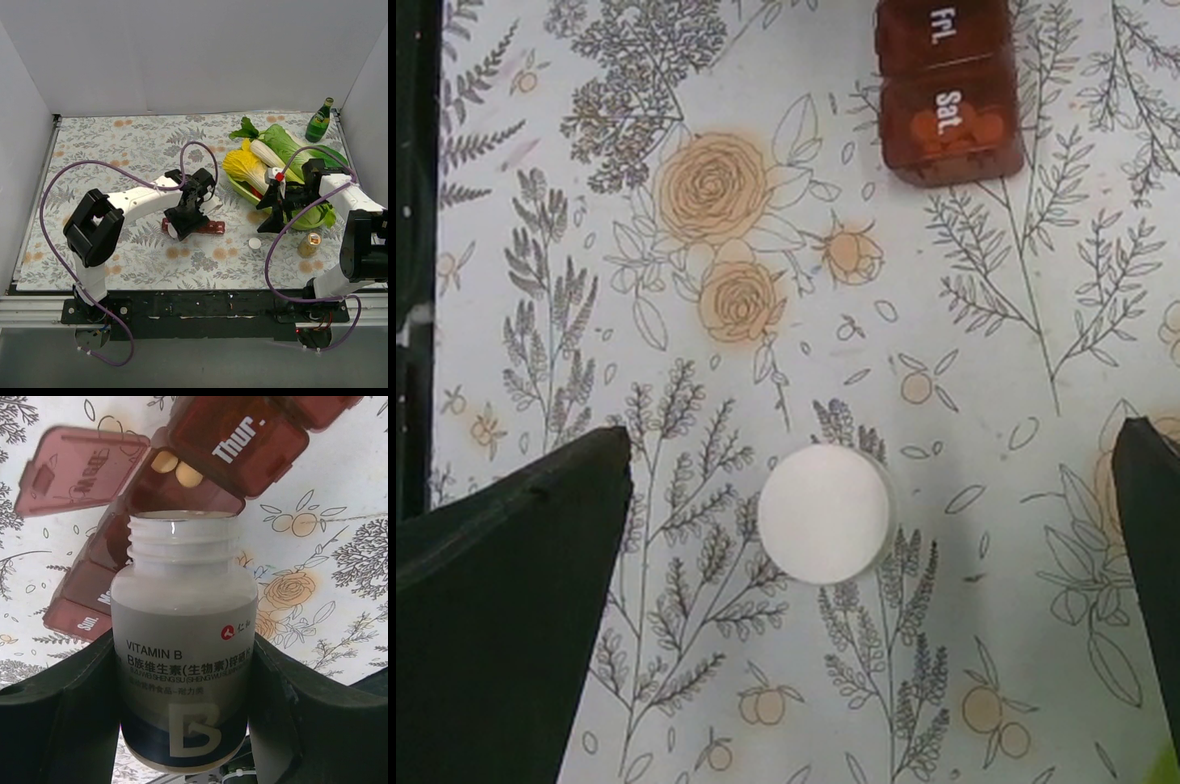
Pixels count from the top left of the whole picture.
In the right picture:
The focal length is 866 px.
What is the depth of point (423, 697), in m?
0.083
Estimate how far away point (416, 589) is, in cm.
8.2
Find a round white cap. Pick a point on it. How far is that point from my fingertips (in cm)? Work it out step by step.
Where the fingertips would meet: pixel (871, 450), depth ~ 14.9 cm
Round white cap: pixel (824, 514), depth ~ 23.8 cm
Forward = object depth - fingertip depth = 23.8 - 14.9 = 8.9 cm
Right of the fingertips ~ -1.4 cm
Down from the fingertips ~ 2.9 cm
Straight-line distance = sqrt(forward**2 + right**2 + down**2) = sqrt(8.9**2 + (-1.4)**2 + 2.9**2) = 9.5 cm
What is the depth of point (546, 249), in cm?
29.5
